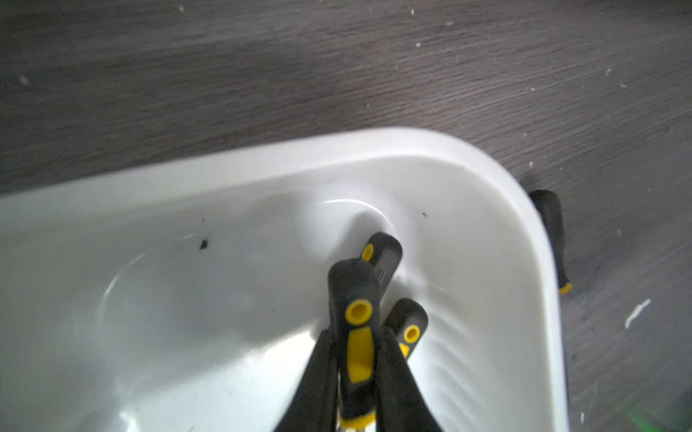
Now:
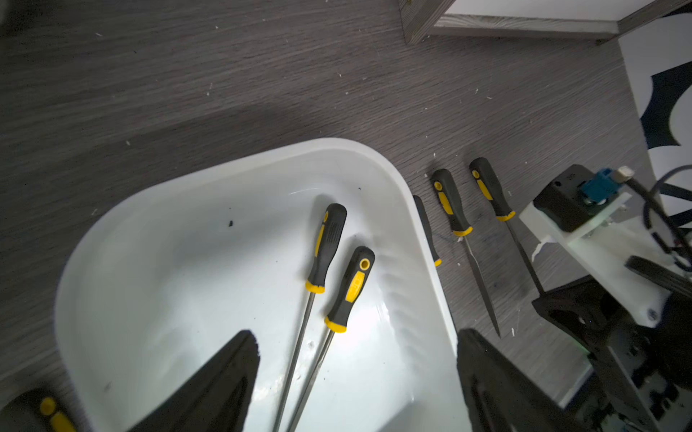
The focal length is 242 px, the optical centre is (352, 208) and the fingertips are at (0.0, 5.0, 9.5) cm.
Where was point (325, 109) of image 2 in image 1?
[380, 67]
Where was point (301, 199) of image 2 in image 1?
[328, 216]
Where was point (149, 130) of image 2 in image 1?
[67, 62]
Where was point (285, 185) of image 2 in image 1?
[305, 194]
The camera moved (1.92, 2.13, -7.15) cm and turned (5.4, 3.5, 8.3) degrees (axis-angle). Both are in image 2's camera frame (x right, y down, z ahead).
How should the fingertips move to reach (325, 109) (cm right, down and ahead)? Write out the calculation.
In image 1: (380, 67)
Lens distortion: small
Without the rotation = (380, 67) rotated by (-5.4, -3.5, -8.3) degrees = (346, 95)
Disparity in x = 346 - 325 = 21 px
Pixels from centre = 346 - 352 = -6 px
Depth = (focal length × move right - pixels from centre × move ahead) / disparity = (242 × 1.92 - (-6) × (-7.15)) / 21 = (464.64 - 42.9) / 21 = 421.74 / 21 = 20.1 cm
Right of the camera ≈ -2.2 cm
Down from the camera ≈ -7.7 cm
Offset = (right, down, depth) - fingertips = (-2.2, -7.7, 20.1) - (0.0, 5.0, 9.5) = (-2.2, -12.7, 10.6) cm
Would closing now pinch that exact spot? no
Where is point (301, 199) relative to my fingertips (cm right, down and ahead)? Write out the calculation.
In image 1: (328, 216)
Lens distortion: small
Without the rotation = (328, 216) rotated by (-5.4, -3.5, -8.3) degrees = (316, 244)
Disparity in y = 244 - 199 = 45 px
Pixels from centre = 244 - 208 = 36 px
Depth = (focal length × move down - pixels from centre × move ahead) / disparity = (242 × 2.13 - 36 × (-7.15)) / 45 = (515.46 - (-257.4)) / 45 = 772.86 / 45 = 17.2 cm
Right of the camera = (x - centre x) × depth / focal length = (301 - 352) × 17.2 / 242 = -3.6 cm
Down from the camera = (y - centre y) × depth / focal length = (199 - 208) × 17.2 / 242 = -0.6 cm
Offset = (right, down, depth) - fingertips = (-3.6, -0.6, 17.2) - (0.0, 5.0, 9.5) = (-3.6, -5.6, 7.7) cm
Would closing now pinch that exact spot? no
